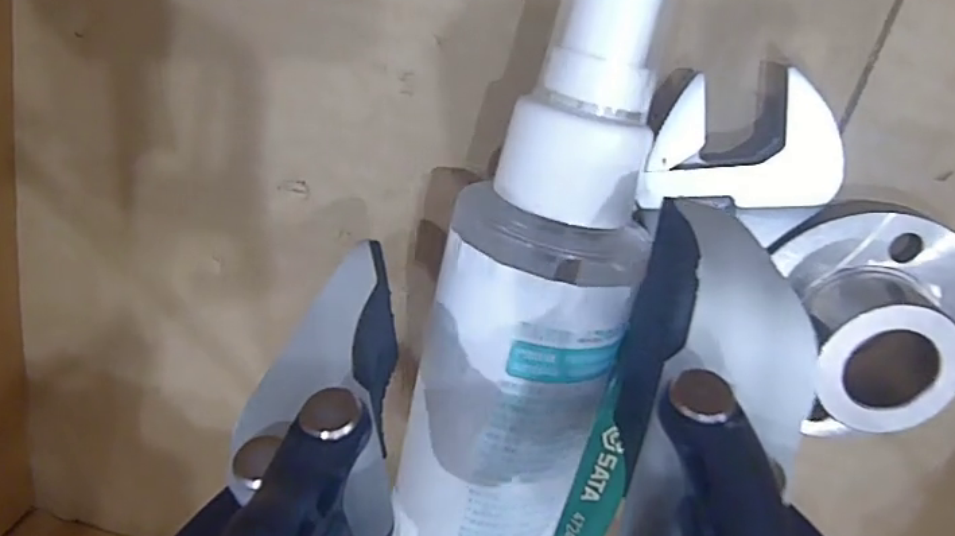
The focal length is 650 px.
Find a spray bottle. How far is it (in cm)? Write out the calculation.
Position in the image: (547, 244)
Opposite edges: (442, 265), (629, 306)
Size in the image = √((629 − 442)² + (306 − 265)²) = 191 px
Physical size ≈ 3.4 cm
Distance from the camera = focal length × physical size ÷ size in the image = 650 × 3.4 ÷ 191 = 11.6 cm
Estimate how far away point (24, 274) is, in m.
0.151
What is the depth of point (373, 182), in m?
0.139
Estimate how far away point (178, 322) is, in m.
0.154
